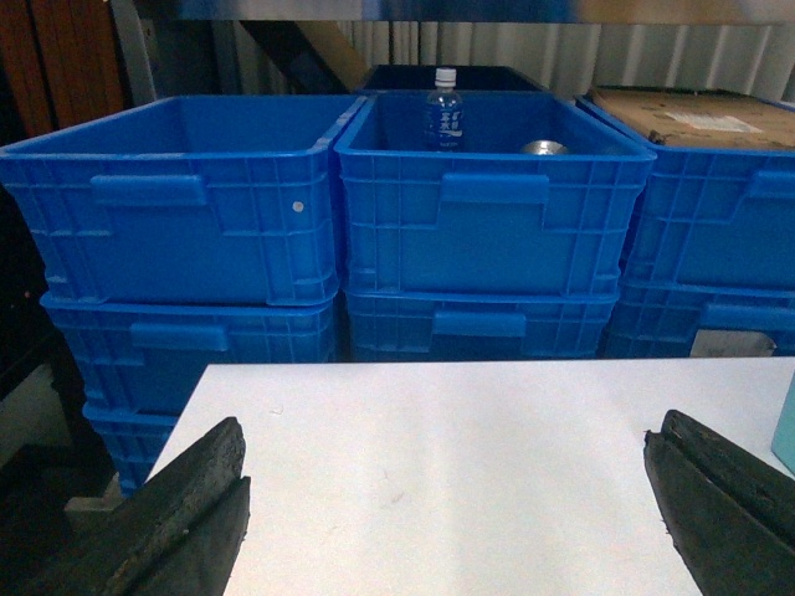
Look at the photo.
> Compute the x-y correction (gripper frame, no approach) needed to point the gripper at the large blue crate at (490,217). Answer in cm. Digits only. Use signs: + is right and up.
7.8, -11.1
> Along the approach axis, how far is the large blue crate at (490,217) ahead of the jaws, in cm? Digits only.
41.6
